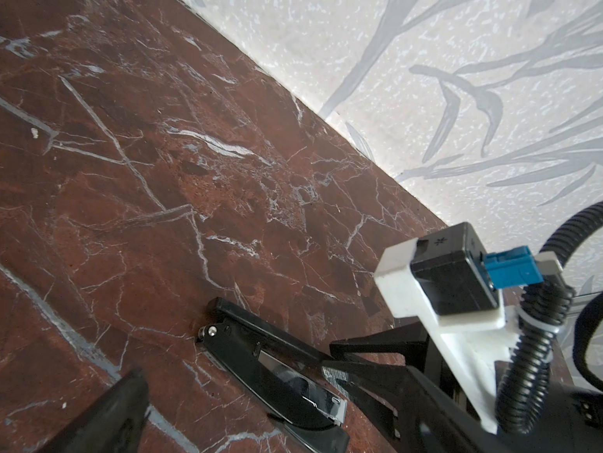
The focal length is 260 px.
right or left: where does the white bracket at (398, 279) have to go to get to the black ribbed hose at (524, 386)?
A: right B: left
A: right
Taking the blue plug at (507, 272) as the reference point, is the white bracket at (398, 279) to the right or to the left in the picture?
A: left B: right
A: left
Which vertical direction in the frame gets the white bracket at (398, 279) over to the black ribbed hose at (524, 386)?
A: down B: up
A: down
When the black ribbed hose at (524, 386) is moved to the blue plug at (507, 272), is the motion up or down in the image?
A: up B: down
A: up
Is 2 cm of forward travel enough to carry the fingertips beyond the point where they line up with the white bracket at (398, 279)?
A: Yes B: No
B: No
